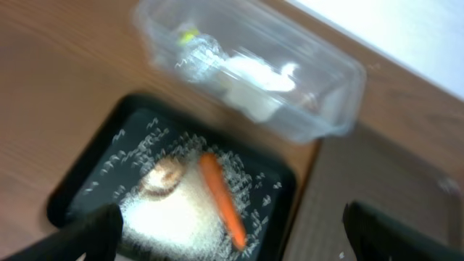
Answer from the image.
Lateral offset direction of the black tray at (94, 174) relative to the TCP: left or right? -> The answer is left.
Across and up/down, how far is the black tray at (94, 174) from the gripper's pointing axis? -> Aligning the claw with the black tray at (94, 174) in gripper coordinates takes 18.0cm left and 11.2cm down.
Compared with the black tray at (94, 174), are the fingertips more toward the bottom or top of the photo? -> The fingertips are nearer the bottom of the photo than the black tray at (94, 174).
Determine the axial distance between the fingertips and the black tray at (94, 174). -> Roughly 17.6cm ahead of the tips.
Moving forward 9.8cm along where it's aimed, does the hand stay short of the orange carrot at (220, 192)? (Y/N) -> Y
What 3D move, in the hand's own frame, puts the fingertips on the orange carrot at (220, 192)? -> The gripper should go 1.7cm left, 14.1cm down and 17.6cm forward.
